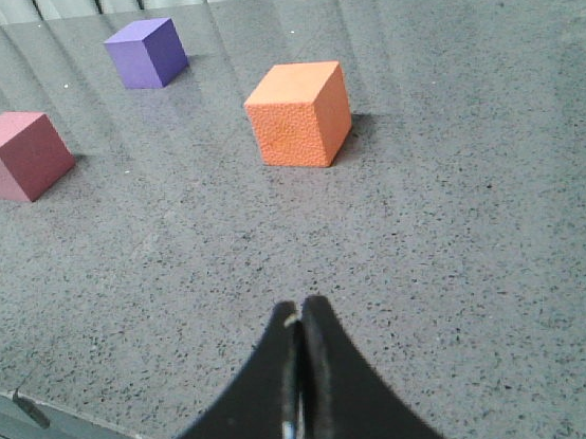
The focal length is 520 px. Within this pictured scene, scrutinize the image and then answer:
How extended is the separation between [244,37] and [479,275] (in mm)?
472

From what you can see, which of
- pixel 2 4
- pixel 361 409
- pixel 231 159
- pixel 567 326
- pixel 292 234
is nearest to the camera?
pixel 361 409

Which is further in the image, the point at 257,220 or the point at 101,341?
the point at 257,220

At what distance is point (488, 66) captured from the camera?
0.458 m

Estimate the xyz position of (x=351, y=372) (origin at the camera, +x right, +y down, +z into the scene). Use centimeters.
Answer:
(0.9, 2.4, 8.3)

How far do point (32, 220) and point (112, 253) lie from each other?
0.363 feet

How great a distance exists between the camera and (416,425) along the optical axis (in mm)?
69

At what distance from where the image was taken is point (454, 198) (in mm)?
344

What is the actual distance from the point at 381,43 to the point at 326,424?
52.9cm

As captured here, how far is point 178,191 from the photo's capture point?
43.0cm

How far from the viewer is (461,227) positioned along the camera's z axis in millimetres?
323

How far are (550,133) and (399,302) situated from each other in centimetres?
18.0

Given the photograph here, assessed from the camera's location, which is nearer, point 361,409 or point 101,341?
point 361,409

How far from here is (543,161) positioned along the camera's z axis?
0.349 meters

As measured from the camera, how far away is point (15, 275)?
39.9 centimetres

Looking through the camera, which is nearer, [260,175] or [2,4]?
[260,175]

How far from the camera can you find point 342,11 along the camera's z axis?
0.640m

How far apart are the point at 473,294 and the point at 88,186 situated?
345 millimetres

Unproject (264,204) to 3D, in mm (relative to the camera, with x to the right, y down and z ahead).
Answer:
(-21, -11, 389)

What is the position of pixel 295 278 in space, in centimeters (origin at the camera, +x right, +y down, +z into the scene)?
(0.2, 3.7, 32.5)

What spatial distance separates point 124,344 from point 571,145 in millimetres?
319

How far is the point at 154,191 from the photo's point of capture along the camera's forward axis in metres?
0.439

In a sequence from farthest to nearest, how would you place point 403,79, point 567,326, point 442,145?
point 403,79
point 442,145
point 567,326
